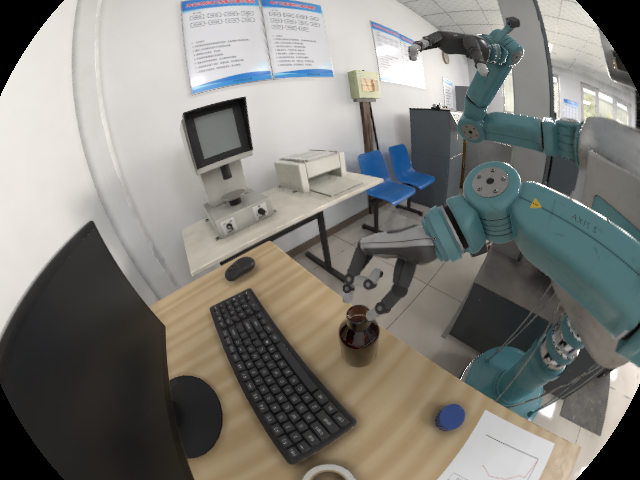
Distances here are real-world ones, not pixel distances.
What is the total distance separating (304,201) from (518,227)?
981mm

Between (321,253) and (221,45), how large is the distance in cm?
188.8

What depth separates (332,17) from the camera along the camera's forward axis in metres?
1.169

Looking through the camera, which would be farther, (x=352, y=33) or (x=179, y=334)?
(x=352, y=33)

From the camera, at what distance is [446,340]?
100.3 centimetres

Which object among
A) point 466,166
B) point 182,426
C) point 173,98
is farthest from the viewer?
point 466,166

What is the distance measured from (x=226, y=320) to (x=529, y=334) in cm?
123.8

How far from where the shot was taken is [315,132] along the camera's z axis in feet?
5.288

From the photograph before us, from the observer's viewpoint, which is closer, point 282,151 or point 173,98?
point 173,98

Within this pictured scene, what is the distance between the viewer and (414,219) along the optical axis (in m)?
2.181

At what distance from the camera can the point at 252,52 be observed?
101.1cm

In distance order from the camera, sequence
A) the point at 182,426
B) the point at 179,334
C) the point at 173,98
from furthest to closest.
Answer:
the point at 173,98, the point at 179,334, the point at 182,426

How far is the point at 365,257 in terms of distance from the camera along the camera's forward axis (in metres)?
0.281

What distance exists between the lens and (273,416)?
26.4cm

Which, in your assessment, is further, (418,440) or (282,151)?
(282,151)

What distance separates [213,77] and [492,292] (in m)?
1.960

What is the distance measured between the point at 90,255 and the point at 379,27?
2.944 metres

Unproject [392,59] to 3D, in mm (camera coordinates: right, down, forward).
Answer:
(860, -2141, 1758)

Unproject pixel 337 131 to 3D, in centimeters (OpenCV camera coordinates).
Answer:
(15.9, -98.3, 174.1)

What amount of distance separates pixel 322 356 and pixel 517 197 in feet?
1.338

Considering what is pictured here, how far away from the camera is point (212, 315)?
47.7 centimetres

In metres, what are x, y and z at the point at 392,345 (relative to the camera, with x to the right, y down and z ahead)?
(0.146, 0.213, 0.373)

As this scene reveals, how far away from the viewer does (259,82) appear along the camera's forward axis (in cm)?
116.4
